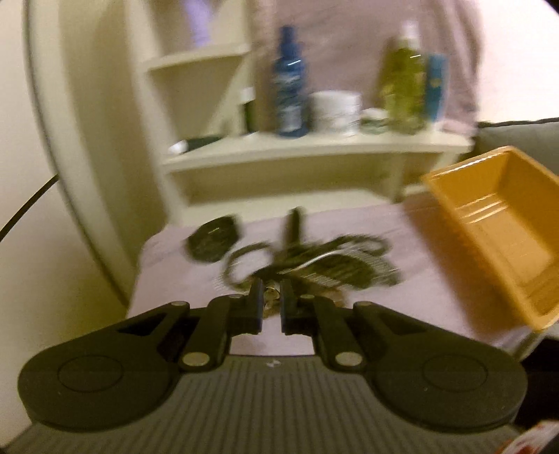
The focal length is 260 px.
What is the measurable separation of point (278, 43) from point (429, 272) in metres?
0.34

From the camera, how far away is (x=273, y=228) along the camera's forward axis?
33.1 cm

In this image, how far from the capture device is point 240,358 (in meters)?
0.06

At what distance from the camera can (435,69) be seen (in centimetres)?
30.5

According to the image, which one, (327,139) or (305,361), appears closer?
(305,361)

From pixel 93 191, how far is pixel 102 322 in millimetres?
258

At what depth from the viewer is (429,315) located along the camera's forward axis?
0.685ft

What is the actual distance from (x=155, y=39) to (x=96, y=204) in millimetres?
283

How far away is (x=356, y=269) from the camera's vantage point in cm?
25.4

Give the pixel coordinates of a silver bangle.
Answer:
(314, 262)

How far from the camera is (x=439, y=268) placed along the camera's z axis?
25.5cm

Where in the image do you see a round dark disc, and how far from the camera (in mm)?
(211, 241), 283 mm

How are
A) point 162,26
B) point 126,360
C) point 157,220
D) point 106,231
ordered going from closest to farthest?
point 126,360 < point 162,26 < point 106,231 < point 157,220

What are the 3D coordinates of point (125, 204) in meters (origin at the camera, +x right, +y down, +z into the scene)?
(-0.277, -0.035, 0.434)

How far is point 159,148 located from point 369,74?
31.4 centimetres

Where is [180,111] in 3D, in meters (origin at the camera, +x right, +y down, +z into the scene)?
(-0.137, -0.165, 0.345)

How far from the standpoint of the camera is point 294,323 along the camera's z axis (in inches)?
3.73

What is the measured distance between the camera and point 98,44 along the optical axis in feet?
0.84

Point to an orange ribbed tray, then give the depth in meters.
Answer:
[496, 231], 0.272 meters

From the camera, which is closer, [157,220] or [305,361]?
[305,361]
